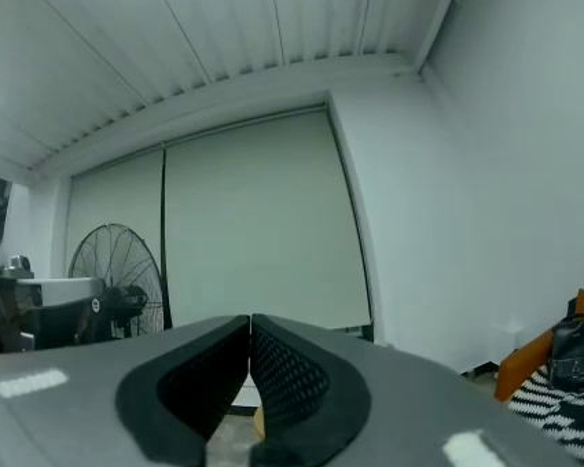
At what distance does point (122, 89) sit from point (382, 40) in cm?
249.0

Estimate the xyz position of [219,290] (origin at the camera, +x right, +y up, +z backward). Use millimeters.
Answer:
(-595, -490, -1645)

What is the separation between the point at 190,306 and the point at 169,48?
2.228m

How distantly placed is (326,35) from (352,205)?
4.761 feet

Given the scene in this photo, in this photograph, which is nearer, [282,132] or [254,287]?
[254,287]

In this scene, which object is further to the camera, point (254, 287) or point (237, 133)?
point (237, 133)

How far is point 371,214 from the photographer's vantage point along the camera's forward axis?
57.70 inches

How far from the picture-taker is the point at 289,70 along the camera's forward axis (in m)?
1.571

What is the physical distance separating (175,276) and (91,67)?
82.35 inches

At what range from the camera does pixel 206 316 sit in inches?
63.86

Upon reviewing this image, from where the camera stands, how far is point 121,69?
108.8cm

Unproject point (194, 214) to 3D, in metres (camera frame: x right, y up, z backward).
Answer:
(-0.884, 0.162, -1.742)

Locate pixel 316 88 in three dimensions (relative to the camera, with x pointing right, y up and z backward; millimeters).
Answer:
(266, 1267, -1610)

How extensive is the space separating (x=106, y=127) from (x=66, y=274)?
6.775 feet

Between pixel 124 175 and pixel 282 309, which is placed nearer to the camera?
pixel 282 309

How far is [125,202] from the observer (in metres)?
1.814

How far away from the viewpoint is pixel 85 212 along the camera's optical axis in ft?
6.059

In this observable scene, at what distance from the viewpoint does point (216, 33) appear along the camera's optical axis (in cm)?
110.2

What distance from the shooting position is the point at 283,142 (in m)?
1.786

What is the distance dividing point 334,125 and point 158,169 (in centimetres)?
183.4

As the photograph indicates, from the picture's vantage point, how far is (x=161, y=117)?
1632 mm
